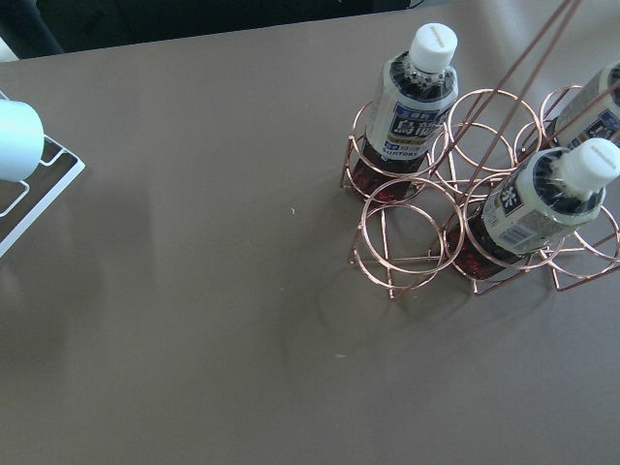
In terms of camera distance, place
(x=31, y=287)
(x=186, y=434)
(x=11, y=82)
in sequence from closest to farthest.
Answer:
(x=186, y=434), (x=31, y=287), (x=11, y=82)

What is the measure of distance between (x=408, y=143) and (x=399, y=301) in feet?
0.561

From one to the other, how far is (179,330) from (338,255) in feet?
0.610

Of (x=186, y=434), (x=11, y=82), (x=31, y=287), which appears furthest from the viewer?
(x=11, y=82)

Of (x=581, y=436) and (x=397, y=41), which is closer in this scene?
(x=581, y=436)

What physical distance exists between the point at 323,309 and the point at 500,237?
192mm

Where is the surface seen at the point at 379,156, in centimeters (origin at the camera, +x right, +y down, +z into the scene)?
(6.8, -7.7, 44.3)

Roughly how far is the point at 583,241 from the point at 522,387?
178mm

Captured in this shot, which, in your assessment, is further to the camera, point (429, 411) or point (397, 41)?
point (397, 41)

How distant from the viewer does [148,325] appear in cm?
46.8

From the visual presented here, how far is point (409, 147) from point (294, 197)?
154 mm

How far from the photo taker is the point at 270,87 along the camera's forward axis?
568 mm

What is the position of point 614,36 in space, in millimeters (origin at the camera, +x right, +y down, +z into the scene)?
(416, -272, 612)

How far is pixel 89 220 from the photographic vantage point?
50.3cm

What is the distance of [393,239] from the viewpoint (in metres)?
0.506

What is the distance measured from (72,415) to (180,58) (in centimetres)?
43.1

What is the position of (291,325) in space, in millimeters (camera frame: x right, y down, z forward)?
(-20, 94, 472)

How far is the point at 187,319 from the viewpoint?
0.471 metres

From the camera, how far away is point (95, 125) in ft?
1.780

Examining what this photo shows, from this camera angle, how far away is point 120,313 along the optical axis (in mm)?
471

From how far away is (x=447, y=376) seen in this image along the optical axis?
45.9cm

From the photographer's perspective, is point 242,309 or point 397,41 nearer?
point 242,309

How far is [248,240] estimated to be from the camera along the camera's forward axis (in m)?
0.501
